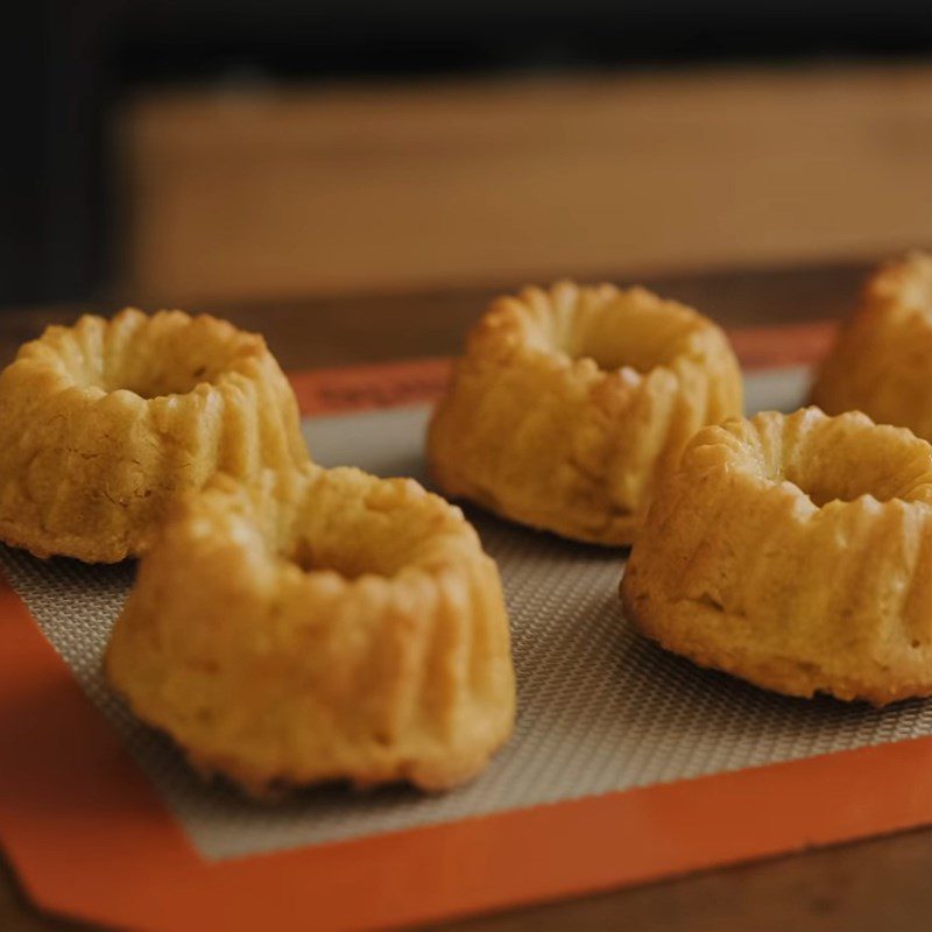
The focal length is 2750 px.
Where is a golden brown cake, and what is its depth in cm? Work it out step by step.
Location: (319, 633)
Opposite edges: (124, 612), (508, 661)
Apparent size = √((508 − 124)² + (661 − 612)²) = 387 px
Actual size ≈ 9.0 cm
Depth = focal length × actual size ÷ apparent size = 2750 × 9.0 ÷ 387 = 64.0 cm
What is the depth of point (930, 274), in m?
0.90
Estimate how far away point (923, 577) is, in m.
0.69
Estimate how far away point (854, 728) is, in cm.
68.8
